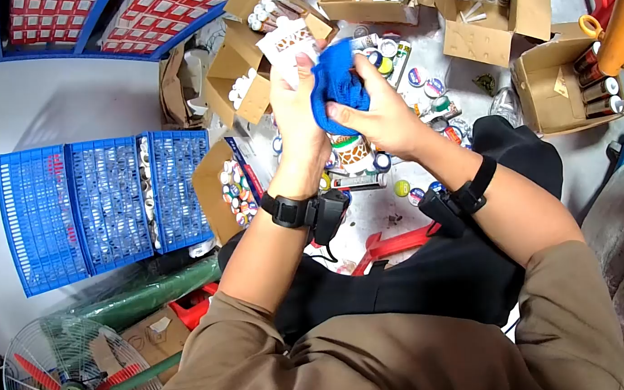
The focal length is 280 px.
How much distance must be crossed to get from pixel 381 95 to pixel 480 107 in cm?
73.4

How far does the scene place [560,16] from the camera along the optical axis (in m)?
0.528

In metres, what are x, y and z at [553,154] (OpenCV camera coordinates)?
(0.380, -0.058, 0.314)

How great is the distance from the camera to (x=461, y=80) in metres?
0.795

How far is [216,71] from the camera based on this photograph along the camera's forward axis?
112.6cm

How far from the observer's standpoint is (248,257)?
1.142ft

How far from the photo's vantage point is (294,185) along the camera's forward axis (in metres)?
0.325

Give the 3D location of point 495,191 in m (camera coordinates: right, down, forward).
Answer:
(0.206, -0.002, 0.266)

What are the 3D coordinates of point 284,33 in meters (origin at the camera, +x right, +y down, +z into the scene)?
(-0.033, -0.177, 0.270)

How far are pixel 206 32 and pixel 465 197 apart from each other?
182.9 cm

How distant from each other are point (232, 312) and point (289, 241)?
0.123m

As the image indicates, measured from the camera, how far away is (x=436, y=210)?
33.5 centimetres

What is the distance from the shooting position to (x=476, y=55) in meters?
0.588

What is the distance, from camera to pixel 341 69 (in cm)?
26.9

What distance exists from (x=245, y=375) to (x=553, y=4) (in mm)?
1291

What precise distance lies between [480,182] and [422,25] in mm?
852

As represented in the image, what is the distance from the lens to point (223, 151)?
1.474 metres

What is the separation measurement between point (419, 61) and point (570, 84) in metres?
0.581
